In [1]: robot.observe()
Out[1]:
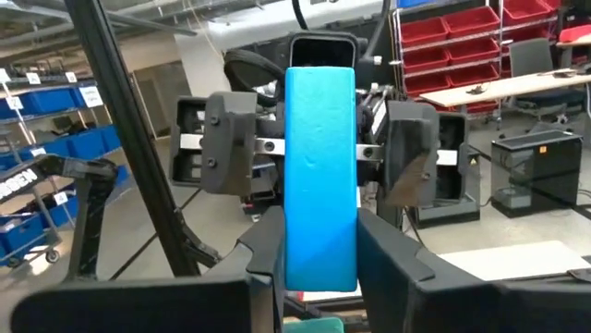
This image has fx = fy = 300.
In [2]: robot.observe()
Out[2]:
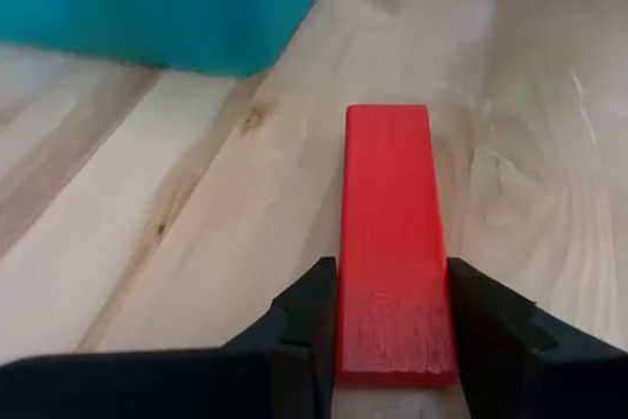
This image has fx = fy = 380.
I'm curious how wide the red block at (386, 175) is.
It measures about 2.7 cm.

